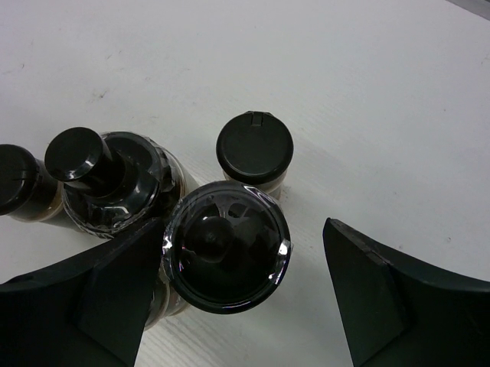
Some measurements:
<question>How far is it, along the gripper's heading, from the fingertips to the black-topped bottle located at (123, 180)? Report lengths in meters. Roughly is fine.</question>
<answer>That'd be 0.01 meters.</answer>
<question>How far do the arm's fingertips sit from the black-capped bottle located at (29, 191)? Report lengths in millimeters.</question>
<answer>117 millimeters.</answer>
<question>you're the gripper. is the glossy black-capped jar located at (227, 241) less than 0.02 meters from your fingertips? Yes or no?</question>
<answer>no</answer>
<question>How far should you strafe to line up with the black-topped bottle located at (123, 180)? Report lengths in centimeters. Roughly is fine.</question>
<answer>Roughly 6 centimeters to the left for the black-topped bottle located at (123, 180).</answer>
